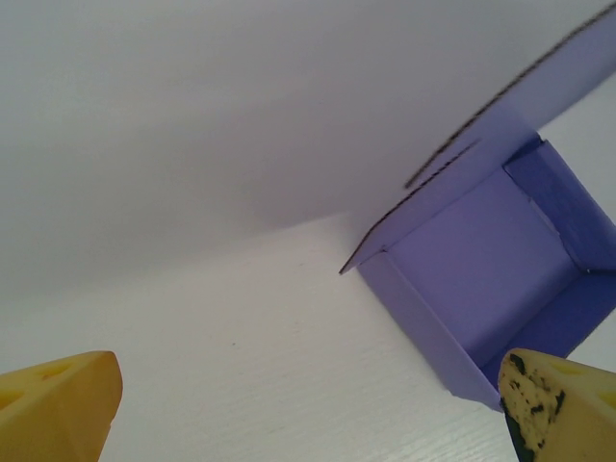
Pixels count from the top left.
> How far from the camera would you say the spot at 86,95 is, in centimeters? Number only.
23.4
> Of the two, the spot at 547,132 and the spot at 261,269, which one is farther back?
spot at 547,132
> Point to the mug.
No mug visible.
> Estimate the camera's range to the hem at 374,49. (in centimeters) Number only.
No hem visible.
